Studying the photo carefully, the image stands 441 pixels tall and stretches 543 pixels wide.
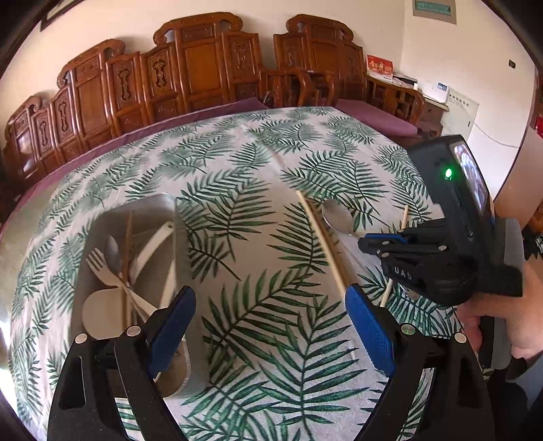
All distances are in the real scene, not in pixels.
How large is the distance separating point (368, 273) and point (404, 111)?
1344 mm

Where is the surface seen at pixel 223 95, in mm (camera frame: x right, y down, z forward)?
(-277, -789, 1004)

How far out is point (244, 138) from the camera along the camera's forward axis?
42.9cm

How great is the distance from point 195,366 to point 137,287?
112mm

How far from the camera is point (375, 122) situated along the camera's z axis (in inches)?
32.49

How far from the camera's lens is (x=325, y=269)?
8.44 inches

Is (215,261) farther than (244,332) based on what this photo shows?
Yes

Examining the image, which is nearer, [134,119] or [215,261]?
[215,261]

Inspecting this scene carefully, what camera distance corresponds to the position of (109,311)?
14.7 cm

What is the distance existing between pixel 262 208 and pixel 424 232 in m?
0.200

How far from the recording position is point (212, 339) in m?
0.165

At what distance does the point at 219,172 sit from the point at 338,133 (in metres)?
0.321

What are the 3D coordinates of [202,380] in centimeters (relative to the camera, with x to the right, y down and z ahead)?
(-5.4, 11.7, 12.5)

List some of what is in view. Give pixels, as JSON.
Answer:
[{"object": "grey metal tray", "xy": [170, 210]}]

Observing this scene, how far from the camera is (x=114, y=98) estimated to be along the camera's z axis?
760 millimetres

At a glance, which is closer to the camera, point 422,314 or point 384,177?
point 422,314

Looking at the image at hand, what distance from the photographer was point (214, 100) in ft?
3.297

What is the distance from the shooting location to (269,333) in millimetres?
170
